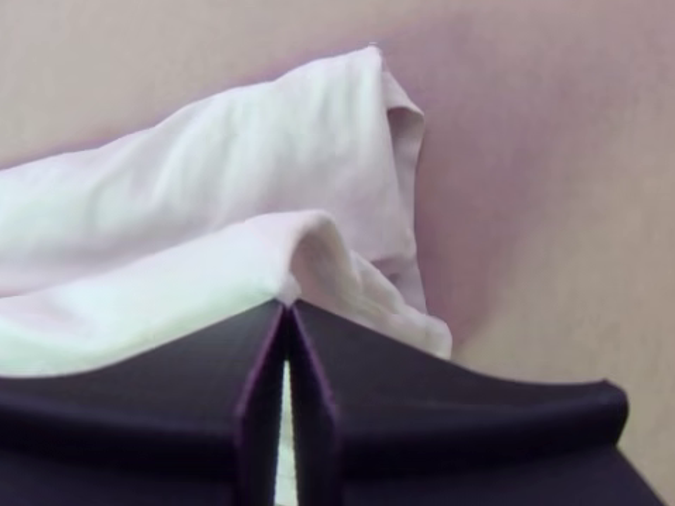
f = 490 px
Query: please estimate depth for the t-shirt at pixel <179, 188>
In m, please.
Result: 0.207
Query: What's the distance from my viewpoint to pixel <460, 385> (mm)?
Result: 58
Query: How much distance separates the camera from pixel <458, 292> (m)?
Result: 0.222
